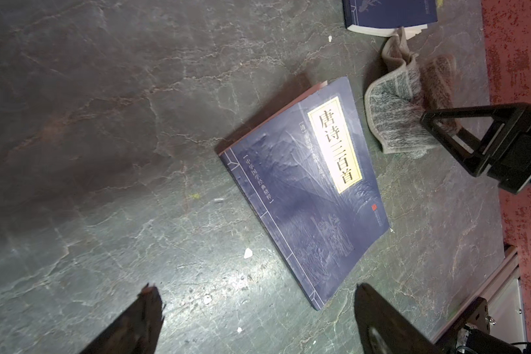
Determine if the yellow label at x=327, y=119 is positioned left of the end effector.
no
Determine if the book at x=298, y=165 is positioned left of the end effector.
no
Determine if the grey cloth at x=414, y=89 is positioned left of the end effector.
no
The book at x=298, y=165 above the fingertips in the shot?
yes
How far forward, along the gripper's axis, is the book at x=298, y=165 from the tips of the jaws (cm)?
13.5 centimetres
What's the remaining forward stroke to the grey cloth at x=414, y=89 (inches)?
9.0 inches
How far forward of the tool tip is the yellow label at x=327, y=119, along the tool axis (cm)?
15.3 centimetres
